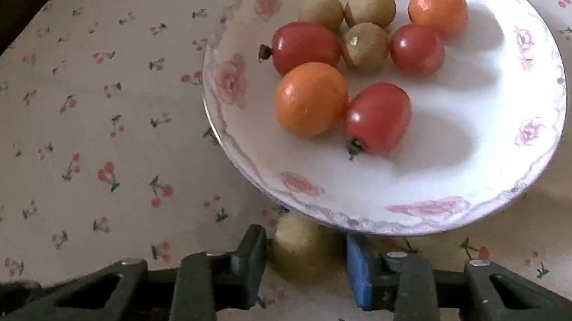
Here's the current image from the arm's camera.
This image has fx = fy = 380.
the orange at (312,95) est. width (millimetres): 33
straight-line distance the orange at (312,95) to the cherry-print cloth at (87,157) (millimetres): 143
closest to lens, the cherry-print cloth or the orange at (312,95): orange
